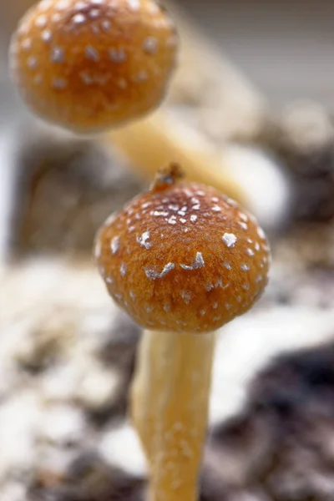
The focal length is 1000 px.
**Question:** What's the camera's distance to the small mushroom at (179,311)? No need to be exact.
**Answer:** 60 mm

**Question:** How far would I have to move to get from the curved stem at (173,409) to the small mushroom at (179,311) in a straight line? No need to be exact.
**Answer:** 12 mm

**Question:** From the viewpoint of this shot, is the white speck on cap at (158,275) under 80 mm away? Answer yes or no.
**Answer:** Yes

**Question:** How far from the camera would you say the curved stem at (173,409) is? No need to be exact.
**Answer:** 70 mm

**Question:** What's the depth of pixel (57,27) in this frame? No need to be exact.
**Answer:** 65 mm

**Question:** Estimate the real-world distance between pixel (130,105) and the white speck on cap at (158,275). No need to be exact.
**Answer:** 13 mm

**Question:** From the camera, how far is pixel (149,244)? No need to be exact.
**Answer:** 60 mm

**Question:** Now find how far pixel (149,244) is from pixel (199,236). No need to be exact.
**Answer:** 3 mm

